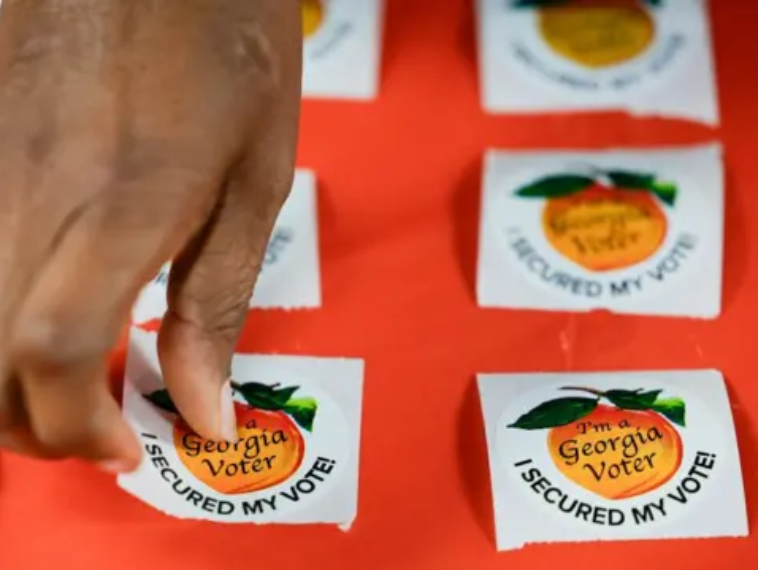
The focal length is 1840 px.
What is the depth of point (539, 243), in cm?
43.2
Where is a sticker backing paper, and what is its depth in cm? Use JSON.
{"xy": [611, 456], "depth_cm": 40.2}
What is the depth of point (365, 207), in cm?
43.8
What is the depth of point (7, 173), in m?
0.319
